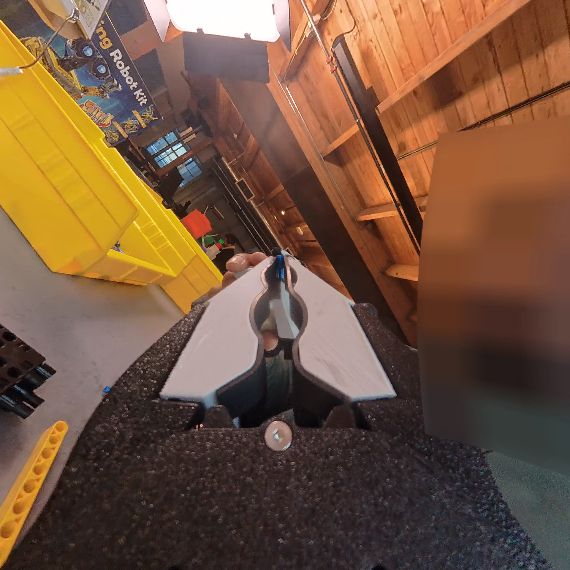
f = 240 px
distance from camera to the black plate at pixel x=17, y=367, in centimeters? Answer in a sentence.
The distance from the camera to the black plate at pixel x=17, y=367 is 11.9 centimeters.
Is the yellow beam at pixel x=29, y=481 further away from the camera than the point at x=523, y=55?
no
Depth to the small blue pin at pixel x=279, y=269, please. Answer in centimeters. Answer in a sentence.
The camera is separated from the small blue pin at pixel x=279, y=269 by 13.3 centimeters.
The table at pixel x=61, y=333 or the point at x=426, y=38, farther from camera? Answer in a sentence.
In terms of distance to the camera, between the table at pixel x=61, y=333 and the point at x=426, y=38 the larger belongs to the point at x=426, y=38.
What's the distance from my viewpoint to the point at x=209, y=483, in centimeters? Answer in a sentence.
The point at x=209, y=483 appears at a camera distance of 4.5 centimeters.
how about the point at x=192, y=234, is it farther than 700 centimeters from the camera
no
